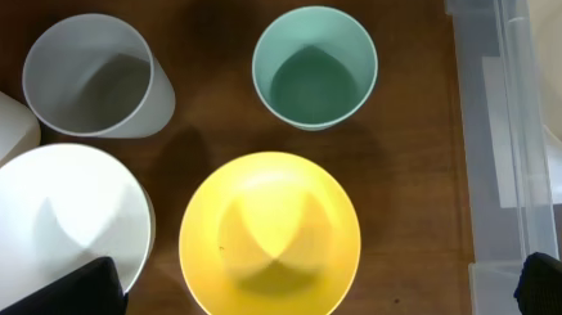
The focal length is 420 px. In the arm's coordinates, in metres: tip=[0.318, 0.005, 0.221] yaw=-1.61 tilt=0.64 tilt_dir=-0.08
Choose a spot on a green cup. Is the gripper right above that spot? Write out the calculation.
Green cup: at (314, 58)
Where the gripper would land: (313, 228)
Offset right in the picture ≈ -0.001 m
Offset up in the picture ≈ 0.131 m
Picture right, in the arm's axes = (cos(yaw), sin(yaw)) = (cos(-1.61), sin(-1.61)) = (-0.039, -0.999)
Picture up, in the arm's axes = (-sin(yaw), cos(yaw)) = (0.999, -0.039)
Move = offset right * picture right + offset up * picture up = -0.001 * (-0.039, -0.999) + 0.131 * (0.999, -0.039) = (0.131, -0.004) m
New position = tip + move = (0.318, 0.005) + (0.131, -0.004) = (0.449, 0.001) m
Distance to move = sqrt(0.131^2 + (-0.004)^2) = 0.131 m
Lined up (within 0.02 m)? 0.131 >= 0.02, so no
